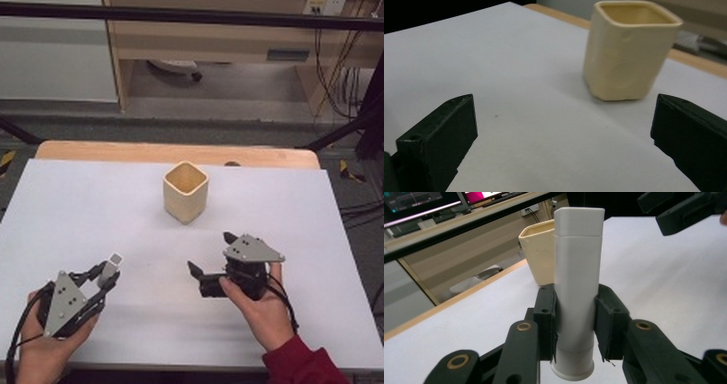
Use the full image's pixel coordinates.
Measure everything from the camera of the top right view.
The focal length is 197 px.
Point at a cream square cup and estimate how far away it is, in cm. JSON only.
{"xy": [630, 48], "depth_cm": 20.5}
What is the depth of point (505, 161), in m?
0.195
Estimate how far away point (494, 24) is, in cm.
45.6
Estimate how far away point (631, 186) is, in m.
0.180
